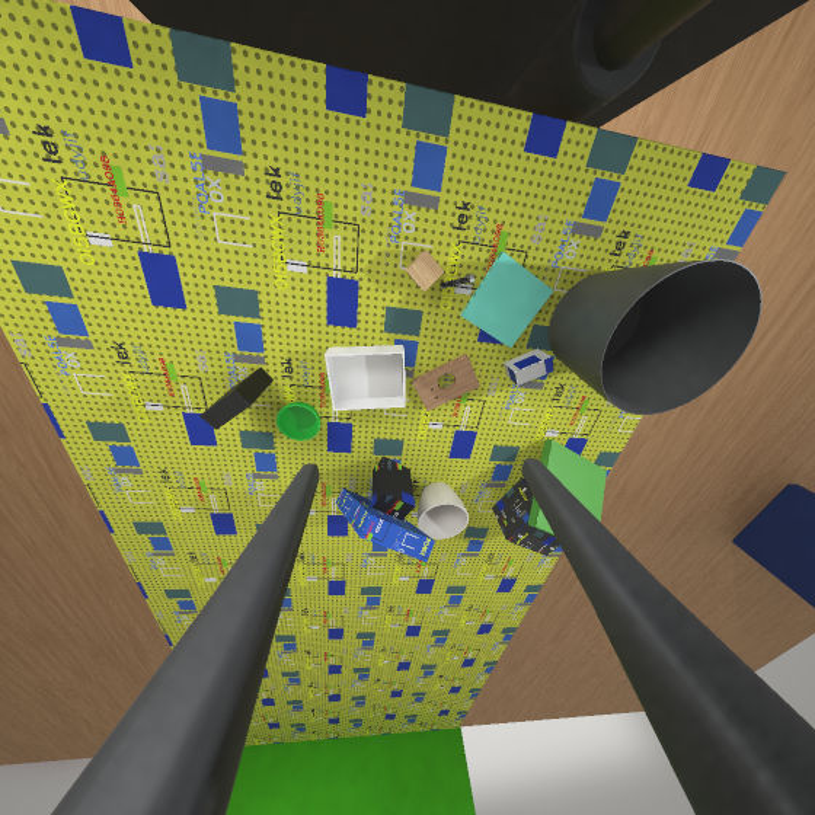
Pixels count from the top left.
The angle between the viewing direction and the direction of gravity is 28°.
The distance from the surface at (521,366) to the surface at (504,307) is 3.4 inches.
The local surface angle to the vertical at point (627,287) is 5°.
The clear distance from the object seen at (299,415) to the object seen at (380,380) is 1.1 inches.
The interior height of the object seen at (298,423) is 0.8 inches.
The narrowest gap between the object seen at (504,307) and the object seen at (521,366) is 0.9 inches.
